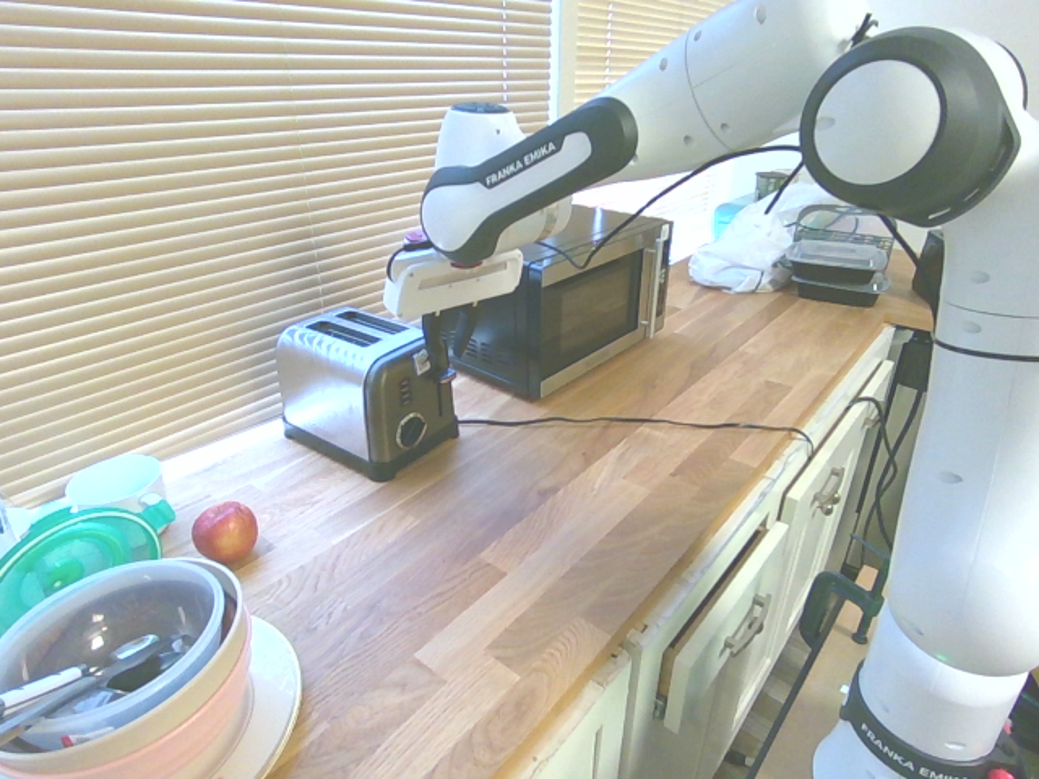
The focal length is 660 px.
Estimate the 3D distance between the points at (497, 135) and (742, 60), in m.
0.301
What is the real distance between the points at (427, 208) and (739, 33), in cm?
32.0
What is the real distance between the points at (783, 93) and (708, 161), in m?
0.086
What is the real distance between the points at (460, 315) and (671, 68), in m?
0.477
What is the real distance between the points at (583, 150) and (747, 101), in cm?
13.2
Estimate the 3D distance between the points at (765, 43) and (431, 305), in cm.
49.3
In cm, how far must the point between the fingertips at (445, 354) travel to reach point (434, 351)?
3.8
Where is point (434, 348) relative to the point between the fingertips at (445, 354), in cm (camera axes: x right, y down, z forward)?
-1.1, -0.7, -4.0
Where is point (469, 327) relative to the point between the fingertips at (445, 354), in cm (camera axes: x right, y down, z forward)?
3.6, -3.8, -1.9
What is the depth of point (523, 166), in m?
0.585
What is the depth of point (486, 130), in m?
0.712
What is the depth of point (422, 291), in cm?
81.8
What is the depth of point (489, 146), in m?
0.720
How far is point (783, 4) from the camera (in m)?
0.457
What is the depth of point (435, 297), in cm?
83.9
